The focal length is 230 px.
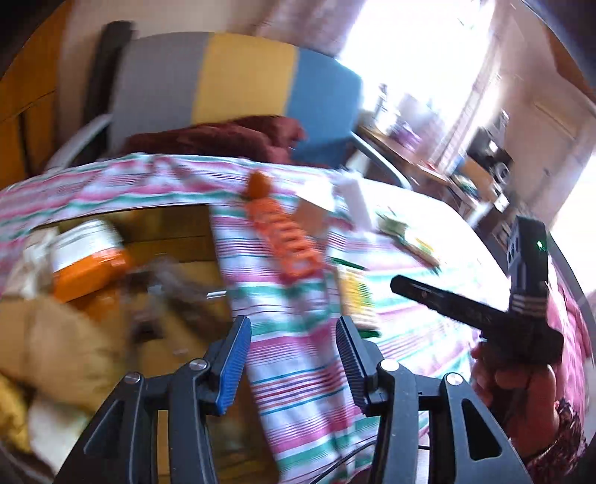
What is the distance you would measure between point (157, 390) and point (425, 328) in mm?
333

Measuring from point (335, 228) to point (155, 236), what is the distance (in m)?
0.262

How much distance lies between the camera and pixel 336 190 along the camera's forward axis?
351 mm

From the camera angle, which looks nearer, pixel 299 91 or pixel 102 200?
pixel 102 200

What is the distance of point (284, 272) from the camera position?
27.4cm

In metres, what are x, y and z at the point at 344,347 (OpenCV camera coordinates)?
(0.023, 0.040, 0.096)

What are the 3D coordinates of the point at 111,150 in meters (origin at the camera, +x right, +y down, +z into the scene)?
(-0.759, -0.455, 0.645)

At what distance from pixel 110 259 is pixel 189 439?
0.696 feet

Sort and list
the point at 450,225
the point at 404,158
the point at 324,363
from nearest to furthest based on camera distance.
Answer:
the point at 324,363, the point at 450,225, the point at 404,158

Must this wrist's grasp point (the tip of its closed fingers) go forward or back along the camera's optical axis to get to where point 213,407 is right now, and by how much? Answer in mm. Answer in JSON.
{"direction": "back", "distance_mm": 70}

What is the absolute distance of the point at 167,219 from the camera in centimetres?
23.2

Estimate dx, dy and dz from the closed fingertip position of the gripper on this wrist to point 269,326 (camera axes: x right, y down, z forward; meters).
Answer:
(-0.023, 0.031, 0.089)

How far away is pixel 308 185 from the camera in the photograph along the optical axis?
33.3 cm

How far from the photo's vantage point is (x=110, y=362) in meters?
0.142

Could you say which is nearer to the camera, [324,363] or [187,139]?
[324,363]

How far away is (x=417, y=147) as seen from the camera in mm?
1239

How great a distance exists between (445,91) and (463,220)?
1192 millimetres

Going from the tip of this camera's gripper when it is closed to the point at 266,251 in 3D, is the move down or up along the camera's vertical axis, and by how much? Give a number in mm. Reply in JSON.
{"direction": "up", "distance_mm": 46}

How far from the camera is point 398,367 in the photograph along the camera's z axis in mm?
71

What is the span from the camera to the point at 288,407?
17.2cm

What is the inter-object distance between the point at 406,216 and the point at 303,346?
1.486 ft

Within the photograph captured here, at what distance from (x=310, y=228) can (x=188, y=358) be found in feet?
0.765

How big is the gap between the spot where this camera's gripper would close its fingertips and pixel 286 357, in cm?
9.5

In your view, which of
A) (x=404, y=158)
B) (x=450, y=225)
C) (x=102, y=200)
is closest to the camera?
(x=102, y=200)

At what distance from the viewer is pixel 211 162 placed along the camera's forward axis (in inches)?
15.53

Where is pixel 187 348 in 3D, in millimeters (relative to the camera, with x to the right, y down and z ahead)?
(-96, 81, 181)

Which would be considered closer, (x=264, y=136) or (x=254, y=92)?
(x=264, y=136)
